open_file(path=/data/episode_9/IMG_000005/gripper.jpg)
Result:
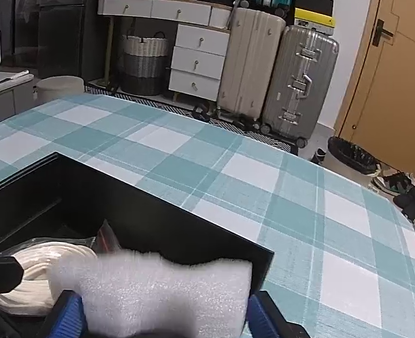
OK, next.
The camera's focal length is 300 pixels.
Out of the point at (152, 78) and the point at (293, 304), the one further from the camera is the point at (152, 78).
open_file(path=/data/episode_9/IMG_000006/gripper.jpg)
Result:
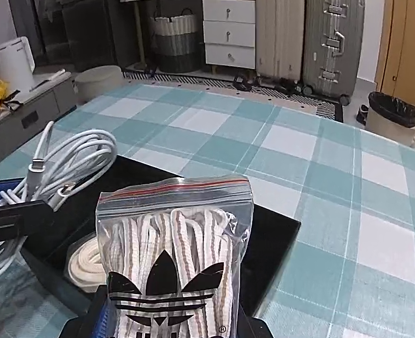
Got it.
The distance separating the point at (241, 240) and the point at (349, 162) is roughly 1.1 ft.
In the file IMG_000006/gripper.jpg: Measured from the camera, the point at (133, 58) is 7.5 ft away.
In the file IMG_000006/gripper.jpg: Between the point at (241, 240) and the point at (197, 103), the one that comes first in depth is the point at (241, 240).
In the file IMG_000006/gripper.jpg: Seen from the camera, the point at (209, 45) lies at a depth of 6.2 ft.
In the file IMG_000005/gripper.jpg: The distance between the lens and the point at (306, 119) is 5.8 ft.
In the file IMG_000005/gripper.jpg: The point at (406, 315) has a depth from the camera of 0.8 ft.
